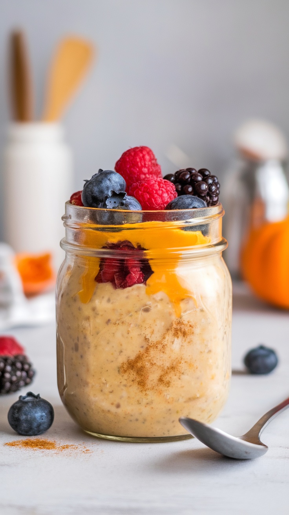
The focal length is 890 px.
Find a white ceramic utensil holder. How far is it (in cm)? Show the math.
Position in the image: (36, 187)
Edge pixels: (36, 252), (37, 123)
Span in the image = √((37 − 36)² + (252 − 123)²) = 129 px
Real span ≈ 11.2 cm
Depth = focal length × real span ÷ span in the image = 890 × 11.2 ÷ 129 = 77.3 cm
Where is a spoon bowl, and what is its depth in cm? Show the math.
Position in the image: (224, 440)
Edge pixels: (179, 419), (262, 455)
Span in the image = √((262 − 179)² + (455 − 419)²) = 90 px
Real span ≈ 3.7 cm
Depth = focal length × real span ÷ span in the image = 890 × 3.7 ÷ 90 = 36.6 cm
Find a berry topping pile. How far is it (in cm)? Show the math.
Position in the image: (147, 186)
Edge pixels: (73, 193), (219, 186)
Span in the image = √((219 − 73)² + (193 − 186)²) = 146 px
Real span ≈ 6.4 cm
Depth = focal length × real span ÷ span in the image = 890 × 6.4 ÷ 146 = 39.0 cm
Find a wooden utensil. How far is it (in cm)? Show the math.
Position in the image: (21, 79)
Edge pixels: (17, 30), (24, 121)
Span in the image = √((24 − 17)² + (121 − 30)²) = 91 px
Real span ≈ 7.8 cm
Depth = focal length × real span ÷ span in the image = 890 × 7.8 ÷ 91 = 76.3 cm
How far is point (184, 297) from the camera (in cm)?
38.3
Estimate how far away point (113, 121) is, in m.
0.823
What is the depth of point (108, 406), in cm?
38.5
